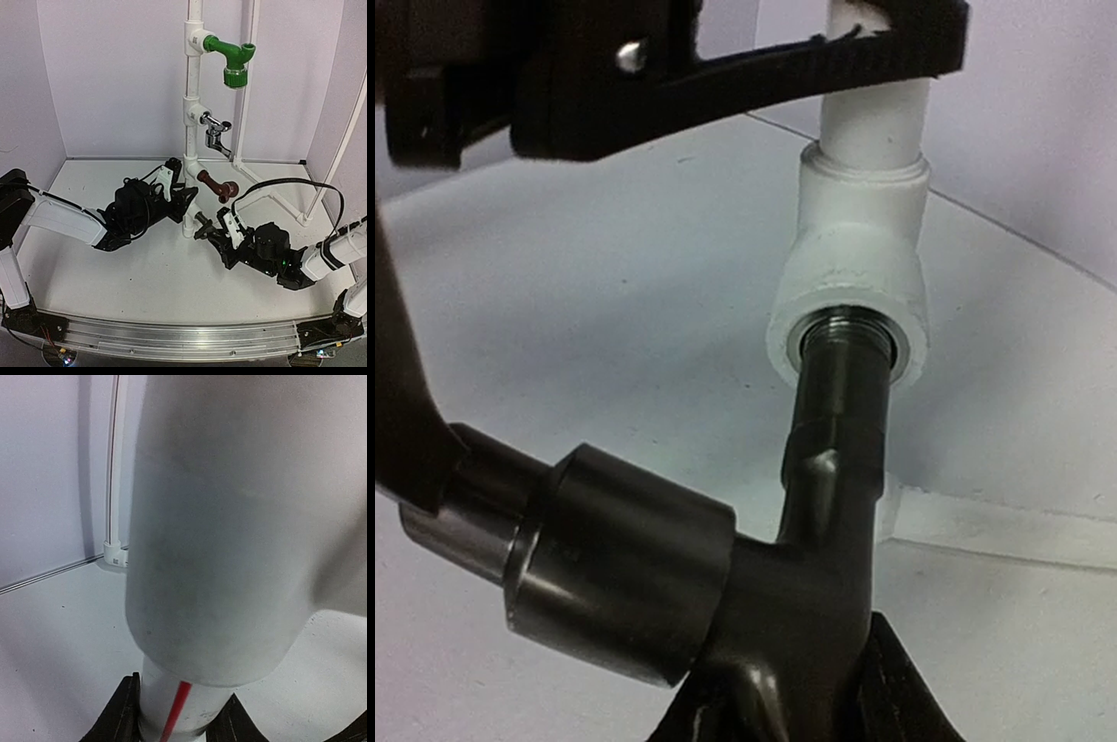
[request] Which gripper-frame move puts the fingers right at the white pipe at (878, 116)? Give it in centimetres. Roughly is fine.
[reply] right: 2, up: 9, forward: 6
[request] Is the white fitting at (855, 263) positioned less than 4 centimeters from the arm's fingertips?
[reply] No
[request] How far off are the gripper fingertips from the dark grey faucet at (777, 572)? Give it in centimetres. Roughly is fine. Just the number.
[reply] 3
